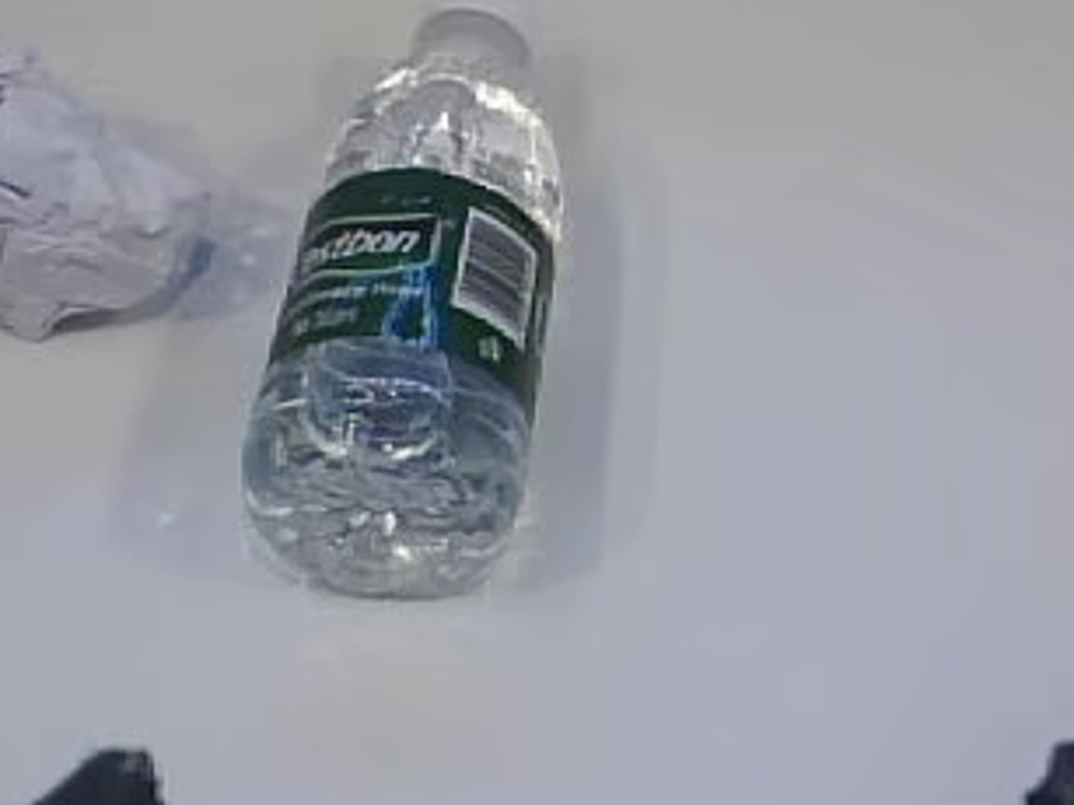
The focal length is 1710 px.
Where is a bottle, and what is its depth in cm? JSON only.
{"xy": [386, 442], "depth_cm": 35.7}
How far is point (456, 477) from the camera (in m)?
0.36
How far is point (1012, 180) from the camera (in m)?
0.49
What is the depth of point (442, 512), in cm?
36.5
